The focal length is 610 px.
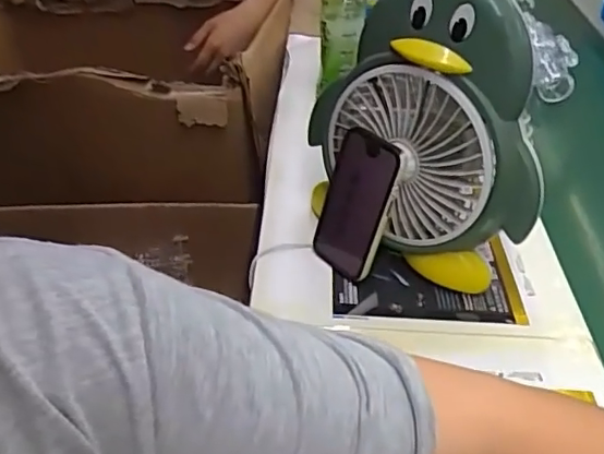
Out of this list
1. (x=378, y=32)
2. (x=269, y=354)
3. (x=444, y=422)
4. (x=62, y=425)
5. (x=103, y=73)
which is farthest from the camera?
(x=103, y=73)

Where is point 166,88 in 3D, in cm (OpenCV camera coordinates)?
(-20.9, -21.2, 93.4)

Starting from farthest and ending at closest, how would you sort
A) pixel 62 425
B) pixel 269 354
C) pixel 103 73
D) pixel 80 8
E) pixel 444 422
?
pixel 80 8, pixel 103 73, pixel 444 422, pixel 269 354, pixel 62 425

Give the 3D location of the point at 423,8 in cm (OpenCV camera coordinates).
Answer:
(10.8, -19.4, 54.0)

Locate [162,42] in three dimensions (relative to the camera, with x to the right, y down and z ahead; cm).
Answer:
(-28.1, -37.3, 122.6)

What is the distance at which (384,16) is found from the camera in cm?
56.6

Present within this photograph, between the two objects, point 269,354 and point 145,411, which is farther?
point 269,354

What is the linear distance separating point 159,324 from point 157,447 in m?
0.049

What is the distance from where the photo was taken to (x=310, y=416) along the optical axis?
268 mm

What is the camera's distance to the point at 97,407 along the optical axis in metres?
0.229

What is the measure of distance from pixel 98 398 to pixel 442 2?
453mm

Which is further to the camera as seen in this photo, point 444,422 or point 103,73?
point 103,73

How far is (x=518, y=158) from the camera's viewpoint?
538 mm

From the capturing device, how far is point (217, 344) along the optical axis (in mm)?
257

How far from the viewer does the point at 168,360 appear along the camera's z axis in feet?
0.785

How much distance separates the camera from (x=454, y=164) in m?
0.570

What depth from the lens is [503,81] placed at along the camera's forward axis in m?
0.532

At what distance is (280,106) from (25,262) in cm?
76.2

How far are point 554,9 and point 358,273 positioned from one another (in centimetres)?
117.7

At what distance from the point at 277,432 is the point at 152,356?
0.065 metres

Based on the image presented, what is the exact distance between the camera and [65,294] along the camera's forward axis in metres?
0.232

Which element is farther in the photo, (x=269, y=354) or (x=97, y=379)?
(x=269, y=354)

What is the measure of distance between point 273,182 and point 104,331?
2.260 feet
